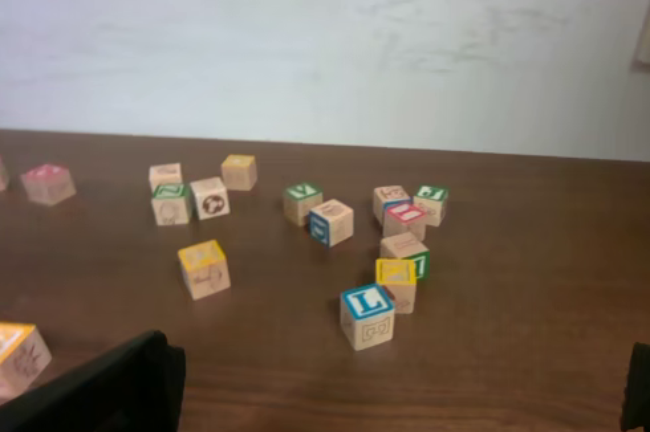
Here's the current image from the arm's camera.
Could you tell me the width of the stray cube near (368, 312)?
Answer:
39 millimetres
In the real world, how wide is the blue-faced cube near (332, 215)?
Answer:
42 millimetres
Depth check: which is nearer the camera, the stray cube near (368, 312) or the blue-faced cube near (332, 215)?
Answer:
the stray cube
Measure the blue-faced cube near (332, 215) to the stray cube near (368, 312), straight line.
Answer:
126 millimetres
